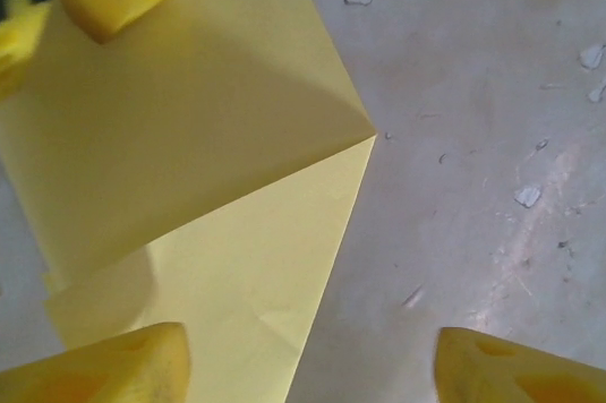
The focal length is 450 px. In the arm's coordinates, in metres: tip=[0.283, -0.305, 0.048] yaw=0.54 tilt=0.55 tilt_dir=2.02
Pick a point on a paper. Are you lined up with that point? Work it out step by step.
Paper: at (186, 156)
Spot straight below the gripper: (305, 317)
Offset right in the image ≈ -0.035 m
Offset up in the image ≈ 0.045 m
Image right, in the arm's axes = (cos(yaw), sin(yaw)) = (cos(0.54), sin(0.54)) = (0.858, 0.514)
Image up, in the arm's axes = (-sin(yaw), cos(yaw)) = (-0.514, 0.858)
Move = offset right × image right + offset up × image up = -0.035 × (0.858, 0.514) + 0.045 × (-0.514, 0.858) = (-0.053, 0.021) m
New position = tip + move = (0.283, -0.305) + (-0.053, 0.021) = (0.230, -0.284) m
Length of the move = √((-0.053)² + 0.021²) = 0.057 m
Lined up (within 0.02 m)? 0.057 ≥ 0.02, so no
